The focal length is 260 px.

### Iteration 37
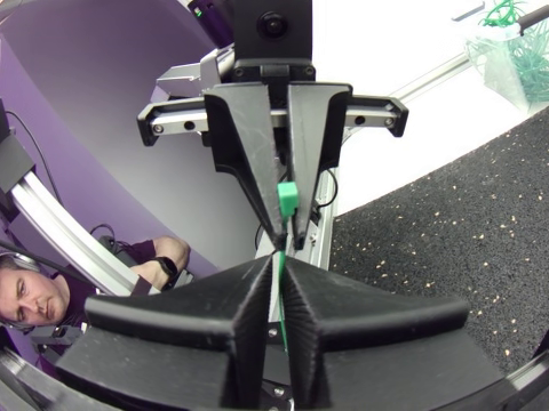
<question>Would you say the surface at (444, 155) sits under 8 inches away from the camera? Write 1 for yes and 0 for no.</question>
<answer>0</answer>

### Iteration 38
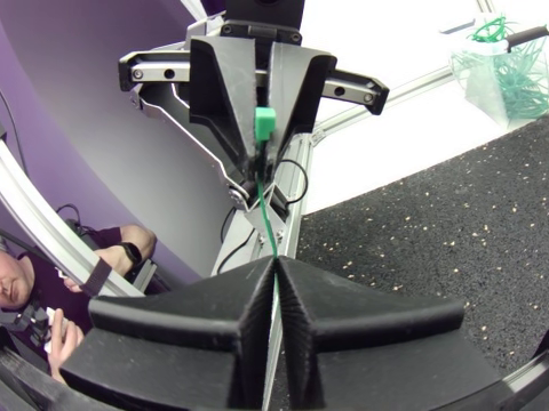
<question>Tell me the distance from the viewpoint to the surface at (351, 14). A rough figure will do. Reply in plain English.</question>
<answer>The z-distance from the camera to the surface at (351, 14) is 21 inches.</answer>
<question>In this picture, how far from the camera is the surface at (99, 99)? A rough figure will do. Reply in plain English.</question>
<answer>The distance between the lens and the surface at (99, 99) is 50 inches.</answer>
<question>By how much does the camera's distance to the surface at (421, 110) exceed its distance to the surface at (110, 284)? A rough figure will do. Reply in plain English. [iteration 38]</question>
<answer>The distance from the camera to the surface at (421, 110) exceeds that to the surface at (110, 284) by 14 inches.</answer>
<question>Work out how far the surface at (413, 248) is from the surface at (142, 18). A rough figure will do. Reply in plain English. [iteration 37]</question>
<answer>distance from the surface at (413, 248) to the surface at (142, 18) is roughly 100 inches</answer>
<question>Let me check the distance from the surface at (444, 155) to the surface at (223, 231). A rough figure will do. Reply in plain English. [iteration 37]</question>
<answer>Measured point to point, the surface at (444, 155) and the surface at (223, 231) are 59 inches apart.</answer>
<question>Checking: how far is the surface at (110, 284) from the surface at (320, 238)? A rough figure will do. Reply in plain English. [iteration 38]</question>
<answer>The surface at (110, 284) and the surface at (320, 238) are 13 inches apart.</answer>
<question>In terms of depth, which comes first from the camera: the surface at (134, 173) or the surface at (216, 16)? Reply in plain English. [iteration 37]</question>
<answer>When the surface at (134, 173) and the surface at (216, 16) are compared by distance to the camera, the closer is the surface at (216, 16).</answer>
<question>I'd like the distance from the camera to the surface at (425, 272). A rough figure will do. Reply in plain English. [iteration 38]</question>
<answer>Looking through the camera, the surface at (425, 272) is about 10 inches away.</answer>
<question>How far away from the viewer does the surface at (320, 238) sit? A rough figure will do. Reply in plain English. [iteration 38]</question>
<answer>In camera coordinates, the surface at (320, 238) has a depth of 17 inches.</answer>
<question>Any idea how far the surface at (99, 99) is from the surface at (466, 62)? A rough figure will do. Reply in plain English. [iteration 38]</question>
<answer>The surface at (99, 99) and the surface at (466, 62) are 70 inches apart.</answer>
